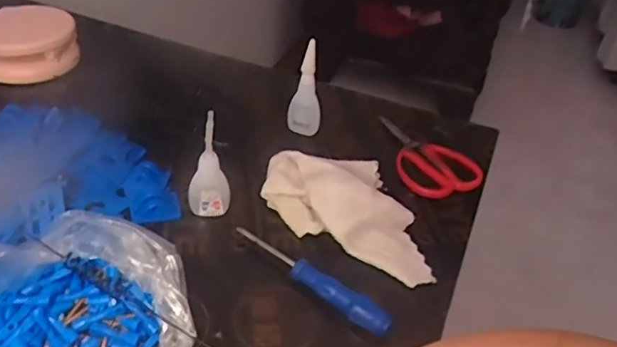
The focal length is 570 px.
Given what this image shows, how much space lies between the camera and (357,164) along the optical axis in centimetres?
57.5

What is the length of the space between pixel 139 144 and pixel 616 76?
2.171 meters

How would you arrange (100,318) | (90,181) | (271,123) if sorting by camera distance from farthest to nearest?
(271,123)
(90,181)
(100,318)

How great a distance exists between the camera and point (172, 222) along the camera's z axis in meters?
0.508

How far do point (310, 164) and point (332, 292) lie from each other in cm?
13.4

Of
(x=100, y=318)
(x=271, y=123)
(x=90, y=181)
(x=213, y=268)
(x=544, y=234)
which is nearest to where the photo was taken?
(x=100, y=318)

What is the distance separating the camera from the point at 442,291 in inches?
18.75

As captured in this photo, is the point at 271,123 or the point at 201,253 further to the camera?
the point at 271,123

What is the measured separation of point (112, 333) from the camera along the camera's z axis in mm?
405

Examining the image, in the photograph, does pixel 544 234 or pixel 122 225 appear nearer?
pixel 122 225

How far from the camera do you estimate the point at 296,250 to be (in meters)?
0.492

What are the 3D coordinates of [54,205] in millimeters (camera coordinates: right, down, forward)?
(-222, 28, 489)

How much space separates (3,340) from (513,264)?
1676mm

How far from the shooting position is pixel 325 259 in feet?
1.632

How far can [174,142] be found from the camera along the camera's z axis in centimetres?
58.9

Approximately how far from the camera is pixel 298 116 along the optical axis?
0.621 m

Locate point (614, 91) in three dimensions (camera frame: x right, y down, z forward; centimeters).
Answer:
(114.2, -30.8, 221.2)

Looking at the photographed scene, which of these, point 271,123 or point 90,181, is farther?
point 271,123

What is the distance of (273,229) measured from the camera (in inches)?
20.27

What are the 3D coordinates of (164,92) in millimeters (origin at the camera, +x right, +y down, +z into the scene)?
(-159, -90, 622)

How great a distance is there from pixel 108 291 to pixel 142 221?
0.299ft

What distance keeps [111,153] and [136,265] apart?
17.7 cm

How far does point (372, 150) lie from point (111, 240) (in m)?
0.304
